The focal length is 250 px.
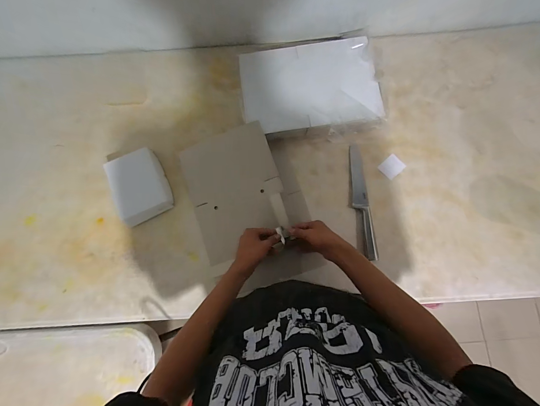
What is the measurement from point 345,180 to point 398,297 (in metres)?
0.321

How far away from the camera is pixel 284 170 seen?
2.161ft

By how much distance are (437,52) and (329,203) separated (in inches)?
21.01

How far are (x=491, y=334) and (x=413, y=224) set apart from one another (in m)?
1.137

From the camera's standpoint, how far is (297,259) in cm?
62.8

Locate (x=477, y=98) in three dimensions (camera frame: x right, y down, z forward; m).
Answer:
(0.558, -0.281, 0.676)

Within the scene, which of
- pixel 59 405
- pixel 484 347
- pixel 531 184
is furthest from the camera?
pixel 484 347

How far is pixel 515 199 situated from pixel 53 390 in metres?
1.192

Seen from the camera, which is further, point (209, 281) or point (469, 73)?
point (469, 73)

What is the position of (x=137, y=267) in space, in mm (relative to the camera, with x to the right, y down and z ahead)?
(-324, 158, 618)

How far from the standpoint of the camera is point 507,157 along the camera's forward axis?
2.150 feet

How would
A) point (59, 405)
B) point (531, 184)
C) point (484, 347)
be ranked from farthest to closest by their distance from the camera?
point (484, 347) > point (531, 184) > point (59, 405)

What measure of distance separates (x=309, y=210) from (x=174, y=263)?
36.3 centimetres

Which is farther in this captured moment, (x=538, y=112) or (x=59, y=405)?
(x=538, y=112)

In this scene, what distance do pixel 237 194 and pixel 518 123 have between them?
0.769m

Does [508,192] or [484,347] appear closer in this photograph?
[508,192]

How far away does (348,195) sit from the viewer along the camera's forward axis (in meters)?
0.659

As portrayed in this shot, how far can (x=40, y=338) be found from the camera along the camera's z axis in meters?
0.592

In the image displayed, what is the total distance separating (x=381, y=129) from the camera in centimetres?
65.7

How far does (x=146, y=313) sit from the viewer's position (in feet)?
1.966

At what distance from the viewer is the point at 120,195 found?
24.23 inches

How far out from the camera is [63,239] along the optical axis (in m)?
0.619

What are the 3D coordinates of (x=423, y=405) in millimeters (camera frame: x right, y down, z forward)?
(135, 178, 222)
